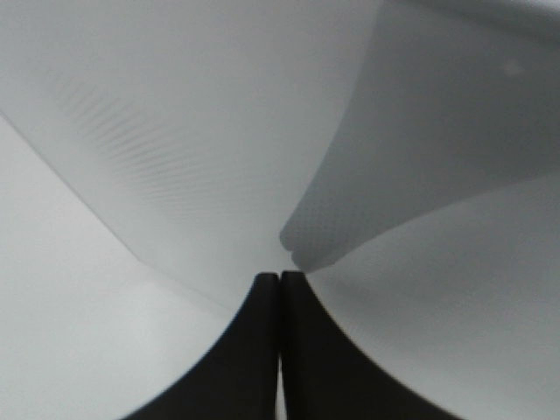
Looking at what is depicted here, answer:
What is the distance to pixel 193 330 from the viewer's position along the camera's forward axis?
0.286 metres

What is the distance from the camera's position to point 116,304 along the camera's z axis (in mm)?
297

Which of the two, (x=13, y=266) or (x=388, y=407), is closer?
(x=388, y=407)

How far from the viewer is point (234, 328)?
87 millimetres

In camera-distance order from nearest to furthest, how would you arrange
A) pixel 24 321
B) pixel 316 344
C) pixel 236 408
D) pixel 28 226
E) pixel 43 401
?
pixel 236 408
pixel 316 344
pixel 43 401
pixel 24 321
pixel 28 226

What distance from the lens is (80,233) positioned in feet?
1.065

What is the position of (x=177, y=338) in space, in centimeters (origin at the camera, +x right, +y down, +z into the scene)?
(-6.6, 9.6, 28.4)

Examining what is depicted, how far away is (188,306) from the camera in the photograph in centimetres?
29.4

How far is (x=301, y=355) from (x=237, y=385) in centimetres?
1.5

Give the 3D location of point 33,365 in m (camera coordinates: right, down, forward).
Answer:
(-0.158, 0.113, 0.281)

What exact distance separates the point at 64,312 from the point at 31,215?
8.6cm

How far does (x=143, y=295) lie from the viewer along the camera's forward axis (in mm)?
299

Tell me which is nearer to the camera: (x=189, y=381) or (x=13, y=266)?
(x=189, y=381)

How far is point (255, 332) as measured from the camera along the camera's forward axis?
0.085 meters

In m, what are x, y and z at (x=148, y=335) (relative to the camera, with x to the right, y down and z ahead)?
(-0.085, 0.095, 0.286)

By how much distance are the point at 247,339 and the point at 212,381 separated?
1.4cm

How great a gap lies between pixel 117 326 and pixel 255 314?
0.232m

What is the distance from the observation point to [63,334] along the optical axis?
0.289 meters

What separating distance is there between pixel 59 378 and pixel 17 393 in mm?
27

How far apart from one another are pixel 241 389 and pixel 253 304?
31 millimetres

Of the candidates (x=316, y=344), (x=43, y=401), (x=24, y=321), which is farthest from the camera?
(x=24, y=321)

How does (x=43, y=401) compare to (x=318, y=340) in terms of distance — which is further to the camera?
(x=43, y=401)

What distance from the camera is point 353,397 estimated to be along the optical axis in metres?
0.063
